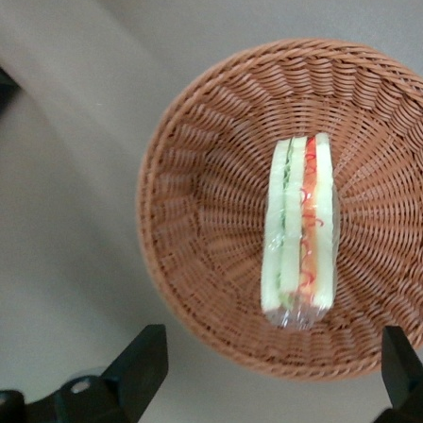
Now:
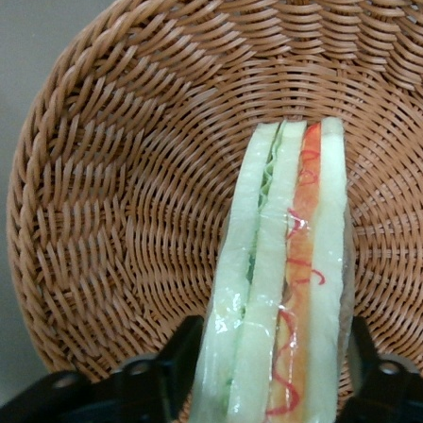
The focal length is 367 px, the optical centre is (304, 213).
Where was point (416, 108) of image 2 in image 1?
[375, 120]
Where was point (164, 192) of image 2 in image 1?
[222, 188]
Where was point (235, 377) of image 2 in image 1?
[282, 271]
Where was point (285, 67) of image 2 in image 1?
[291, 103]
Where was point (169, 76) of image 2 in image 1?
[221, 116]
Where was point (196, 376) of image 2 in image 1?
[262, 274]
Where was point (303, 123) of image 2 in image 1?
[305, 137]
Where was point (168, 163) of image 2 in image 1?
[223, 170]
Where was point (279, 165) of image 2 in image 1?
[293, 164]
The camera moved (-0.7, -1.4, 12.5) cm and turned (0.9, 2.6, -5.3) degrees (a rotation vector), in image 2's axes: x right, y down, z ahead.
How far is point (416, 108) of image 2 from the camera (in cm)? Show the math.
Same point in image 1: (375, 120)
Lens distortion: small
Without the rotation = (375, 120) rotated by (-0.9, -2.6, 5.3) degrees = (366, 133)
Parallax in x = 366 − 416 = -50 px
Pixels from centre = 366 − 304 = 62 px
Depth = (focal length × move right − pixels from centre × move ahead) / parallax = (367 × (-0.7) − 62 × 12.5) / (-50) = (-256.9 − 775) / (-50) = -1031.9 / (-50) = 20.6 cm
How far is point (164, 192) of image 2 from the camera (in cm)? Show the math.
Same point in image 1: (222, 188)
Lens distortion: small
Without the rotation = (222, 188) rotated by (-0.9, -2.6, 5.3) degrees = (207, 185)
Parallax in x = 207 − 164 = 43 px
Pixels from centre = 207 − 304 = -97 px
Depth = (focal length × move right − pixels from centre × move ahead) / parallax = (367 × (-0.7) − (-97) × 12.5) / 43 = (-256.9 − (-1212.5)) / 43 = 955.6 / 43 = 22.2 cm
